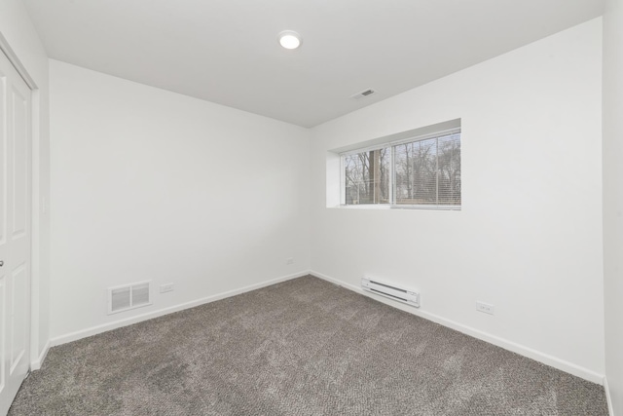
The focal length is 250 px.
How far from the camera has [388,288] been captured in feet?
9.73

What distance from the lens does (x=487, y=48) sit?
2.03 meters

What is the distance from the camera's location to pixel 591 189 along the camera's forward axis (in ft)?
5.69

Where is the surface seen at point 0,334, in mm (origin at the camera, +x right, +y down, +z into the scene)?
(-1732, 705, 1386)

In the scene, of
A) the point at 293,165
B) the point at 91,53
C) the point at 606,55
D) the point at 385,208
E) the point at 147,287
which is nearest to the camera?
the point at 606,55

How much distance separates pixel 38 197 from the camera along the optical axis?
6.22 feet

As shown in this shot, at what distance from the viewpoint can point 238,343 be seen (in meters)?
2.24

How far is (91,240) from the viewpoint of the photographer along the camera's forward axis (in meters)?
2.38

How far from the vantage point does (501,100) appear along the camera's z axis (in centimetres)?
212

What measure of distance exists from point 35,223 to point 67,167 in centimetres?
63

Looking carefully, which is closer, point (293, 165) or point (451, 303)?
point (451, 303)

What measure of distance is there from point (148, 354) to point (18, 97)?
6.83ft

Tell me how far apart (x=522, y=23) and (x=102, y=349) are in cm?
416

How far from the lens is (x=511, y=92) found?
2.07 meters

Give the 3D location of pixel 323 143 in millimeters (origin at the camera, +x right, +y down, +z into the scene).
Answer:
(193, -1018, 3943)

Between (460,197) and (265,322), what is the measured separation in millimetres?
2381

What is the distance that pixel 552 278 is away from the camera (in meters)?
1.89

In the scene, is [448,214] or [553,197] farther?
[448,214]

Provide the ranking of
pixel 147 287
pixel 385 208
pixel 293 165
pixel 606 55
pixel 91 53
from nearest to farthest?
pixel 606 55, pixel 91 53, pixel 147 287, pixel 385 208, pixel 293 165

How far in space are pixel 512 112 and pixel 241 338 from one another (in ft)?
10.1

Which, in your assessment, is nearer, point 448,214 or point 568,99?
point 568,99

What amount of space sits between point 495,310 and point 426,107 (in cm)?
204

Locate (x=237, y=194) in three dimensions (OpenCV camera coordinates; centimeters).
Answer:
(-101, -18, 338)
